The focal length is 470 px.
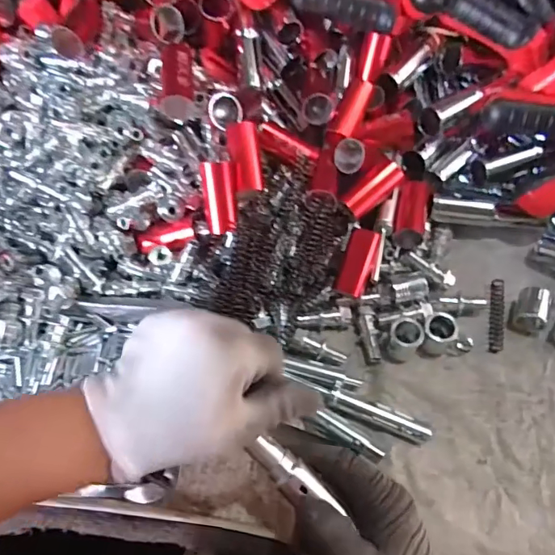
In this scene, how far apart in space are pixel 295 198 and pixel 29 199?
0.817 feet

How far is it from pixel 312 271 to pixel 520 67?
0.31 m

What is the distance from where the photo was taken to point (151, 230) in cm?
45.9

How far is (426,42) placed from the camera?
52.2cm

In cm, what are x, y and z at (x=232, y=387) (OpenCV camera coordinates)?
(-2.4, 6.0, 24.5)

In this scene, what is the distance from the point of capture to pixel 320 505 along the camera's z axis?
264mm

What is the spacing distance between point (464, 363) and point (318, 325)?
0.14 metres

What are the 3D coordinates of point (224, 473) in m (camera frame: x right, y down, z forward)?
(-0.044, 0.165, 0.375)

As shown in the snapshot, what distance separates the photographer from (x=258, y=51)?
0.50 m

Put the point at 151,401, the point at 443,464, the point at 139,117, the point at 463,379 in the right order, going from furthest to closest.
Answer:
1. the point at 139,117
2. the point at 463,379
3. the point at 443,464
4. the point at 151,401

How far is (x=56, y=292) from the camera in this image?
1.397 ft

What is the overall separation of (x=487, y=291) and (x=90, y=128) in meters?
0.40

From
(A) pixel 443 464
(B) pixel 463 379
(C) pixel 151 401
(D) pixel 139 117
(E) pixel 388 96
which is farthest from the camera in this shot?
(E) pixel 388 96

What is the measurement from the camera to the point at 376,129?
485 mm

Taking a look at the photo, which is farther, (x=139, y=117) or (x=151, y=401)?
(x=139, y=117)

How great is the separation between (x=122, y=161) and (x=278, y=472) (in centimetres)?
32.1

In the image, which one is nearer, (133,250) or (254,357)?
(254,357)

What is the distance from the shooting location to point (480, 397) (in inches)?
15.81

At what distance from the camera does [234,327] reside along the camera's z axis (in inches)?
10.55

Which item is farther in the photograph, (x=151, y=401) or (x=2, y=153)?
(x=2, y=153)

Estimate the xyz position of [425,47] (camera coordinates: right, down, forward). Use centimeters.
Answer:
(15.7, -23.9, 52.0)

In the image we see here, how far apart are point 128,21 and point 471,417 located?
0.51 metres

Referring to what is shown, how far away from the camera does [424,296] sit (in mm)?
440
